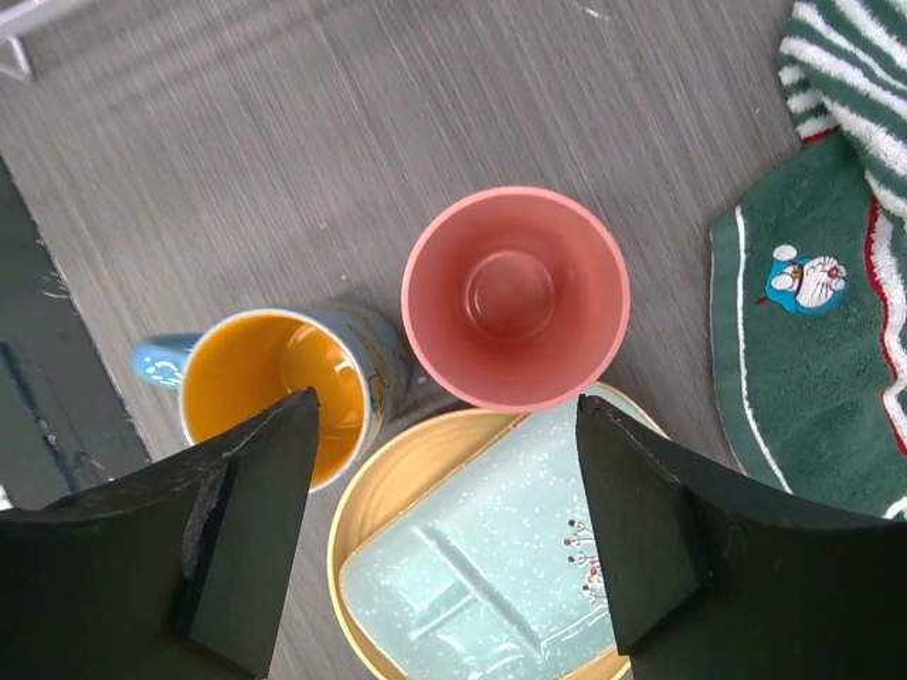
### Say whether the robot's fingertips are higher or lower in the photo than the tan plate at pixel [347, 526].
higher

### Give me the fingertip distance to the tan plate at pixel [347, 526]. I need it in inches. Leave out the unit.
8.6

